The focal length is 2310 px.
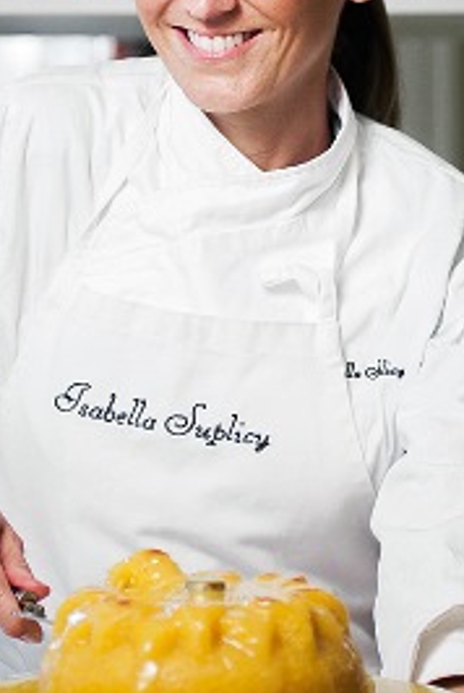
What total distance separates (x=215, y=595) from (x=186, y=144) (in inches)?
25.2

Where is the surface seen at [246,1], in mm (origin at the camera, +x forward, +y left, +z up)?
(1581, -10, 238)

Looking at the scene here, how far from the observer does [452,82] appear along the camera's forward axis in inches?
108

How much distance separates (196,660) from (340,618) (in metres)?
0.09

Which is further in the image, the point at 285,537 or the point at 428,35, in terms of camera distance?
the point at 428,35

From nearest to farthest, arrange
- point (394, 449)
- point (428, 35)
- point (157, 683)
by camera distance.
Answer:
1. point (157, 683)
2. point (394, 449)
3. point (428, 35)

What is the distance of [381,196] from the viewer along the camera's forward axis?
170 centimetres

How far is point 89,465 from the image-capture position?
1650 millimetres

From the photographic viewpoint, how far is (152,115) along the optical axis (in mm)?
1733

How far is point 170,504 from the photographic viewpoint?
5.35 ft

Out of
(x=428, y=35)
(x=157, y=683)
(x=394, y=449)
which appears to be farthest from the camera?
(x=428, y=35)

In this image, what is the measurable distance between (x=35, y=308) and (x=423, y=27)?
101 cm

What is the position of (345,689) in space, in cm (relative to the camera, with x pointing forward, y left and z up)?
(109, -5, -16)

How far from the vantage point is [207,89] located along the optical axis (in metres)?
1.61

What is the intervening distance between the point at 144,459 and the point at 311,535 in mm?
129

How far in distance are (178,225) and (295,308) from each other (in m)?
0.11

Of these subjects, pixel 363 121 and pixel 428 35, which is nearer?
pixel 363 121

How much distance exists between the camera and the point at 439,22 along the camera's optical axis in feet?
8.27

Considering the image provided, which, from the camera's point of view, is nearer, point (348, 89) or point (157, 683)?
point (157, 683)

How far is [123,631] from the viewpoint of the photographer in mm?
1078

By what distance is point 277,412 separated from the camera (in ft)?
5.34

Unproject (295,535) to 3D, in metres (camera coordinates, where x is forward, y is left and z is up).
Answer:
(1.63, -0.04, -0.13)

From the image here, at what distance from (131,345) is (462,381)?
0.81 ft
